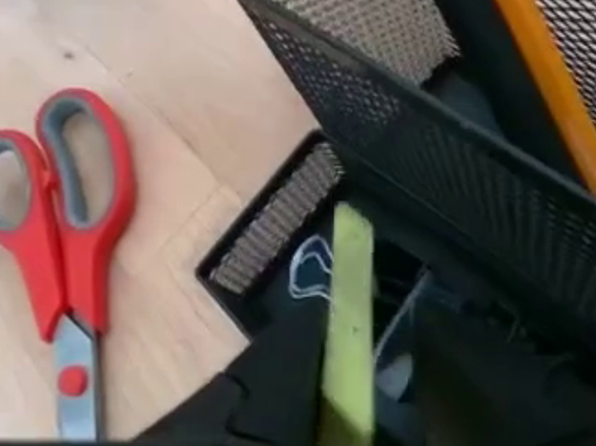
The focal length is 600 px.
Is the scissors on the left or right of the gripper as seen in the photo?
Left
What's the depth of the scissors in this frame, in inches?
8.4 inches
